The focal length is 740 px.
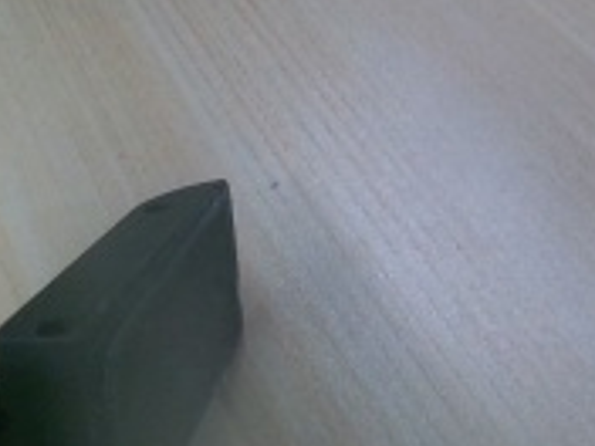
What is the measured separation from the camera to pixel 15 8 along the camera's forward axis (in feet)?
0.478

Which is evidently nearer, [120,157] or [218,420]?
[218,420]

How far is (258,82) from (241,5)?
0.018m

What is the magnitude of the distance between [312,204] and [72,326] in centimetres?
5.4

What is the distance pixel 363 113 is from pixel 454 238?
0.089 feet

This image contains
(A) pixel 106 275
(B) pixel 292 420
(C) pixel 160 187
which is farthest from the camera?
(C) pixel 160 187

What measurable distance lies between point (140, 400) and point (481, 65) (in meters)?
0.078

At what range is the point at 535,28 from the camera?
12.0 centimetres

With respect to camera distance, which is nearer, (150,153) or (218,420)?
(218,420)

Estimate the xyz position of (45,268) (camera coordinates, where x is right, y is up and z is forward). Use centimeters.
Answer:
(-3.6, -0.6, 12.0)

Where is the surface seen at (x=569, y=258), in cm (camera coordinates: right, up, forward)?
(3.9, -0.5, 10.2)

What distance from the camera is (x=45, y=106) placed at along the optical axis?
13.4 centimetres

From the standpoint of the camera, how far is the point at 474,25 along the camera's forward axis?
12.3 cm

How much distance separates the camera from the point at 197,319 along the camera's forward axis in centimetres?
8.4

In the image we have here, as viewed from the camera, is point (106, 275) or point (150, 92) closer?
point (106, 275)

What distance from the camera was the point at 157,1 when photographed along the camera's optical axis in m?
0.140

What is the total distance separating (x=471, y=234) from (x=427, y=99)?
0.025 meters

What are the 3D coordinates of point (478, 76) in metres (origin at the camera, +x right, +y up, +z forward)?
(0.030, 0.025, 0.119)

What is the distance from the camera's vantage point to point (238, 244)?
0.114 metres

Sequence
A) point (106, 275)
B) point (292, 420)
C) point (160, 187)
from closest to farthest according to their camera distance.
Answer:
point (106, 275)
point (292, 420)
point (160, 187)

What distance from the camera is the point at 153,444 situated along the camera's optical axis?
0.245 ft

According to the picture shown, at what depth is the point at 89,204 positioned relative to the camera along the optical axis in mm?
123

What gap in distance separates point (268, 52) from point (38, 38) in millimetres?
42
